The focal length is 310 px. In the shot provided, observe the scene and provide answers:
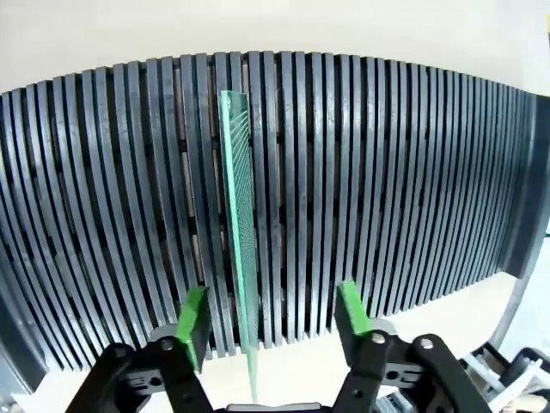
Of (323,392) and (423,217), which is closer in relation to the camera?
(423,217)

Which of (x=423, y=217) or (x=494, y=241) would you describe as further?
(x=494, y=241)

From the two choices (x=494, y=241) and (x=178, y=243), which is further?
(x=494, y=241)

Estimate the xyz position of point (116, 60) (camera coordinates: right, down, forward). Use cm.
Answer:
(-8.2, -7.8, 13.4)

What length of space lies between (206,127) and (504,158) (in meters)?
0.228

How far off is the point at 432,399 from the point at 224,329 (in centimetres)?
13.3

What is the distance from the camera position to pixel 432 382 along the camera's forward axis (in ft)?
0.268

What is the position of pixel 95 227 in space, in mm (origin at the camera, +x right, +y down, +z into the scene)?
(-90, 8, 140)

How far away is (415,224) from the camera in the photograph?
196 mm

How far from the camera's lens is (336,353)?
238 mm

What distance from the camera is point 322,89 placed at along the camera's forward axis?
15.1 cm

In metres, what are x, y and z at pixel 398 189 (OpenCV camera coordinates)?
(0.076, -0.013, 0.182)

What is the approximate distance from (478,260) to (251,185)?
0.214 meters

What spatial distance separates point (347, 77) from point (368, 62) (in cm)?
1.6

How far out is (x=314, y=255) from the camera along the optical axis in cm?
18.1

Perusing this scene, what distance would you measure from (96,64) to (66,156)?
51 mm

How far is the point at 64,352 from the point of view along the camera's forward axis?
15.6 cm

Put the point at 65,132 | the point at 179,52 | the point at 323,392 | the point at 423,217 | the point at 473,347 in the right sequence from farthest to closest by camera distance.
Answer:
the point at 473,347, the point at 323,392, the point at 423,217, the point at 179,52, the point at 65,132

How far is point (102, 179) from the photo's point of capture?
134 mm

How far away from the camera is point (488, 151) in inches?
7.69

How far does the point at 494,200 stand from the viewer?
21.4 centimetres

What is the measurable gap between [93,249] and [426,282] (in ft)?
0.755

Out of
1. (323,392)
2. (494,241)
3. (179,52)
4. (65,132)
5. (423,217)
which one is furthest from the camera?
(323,392)
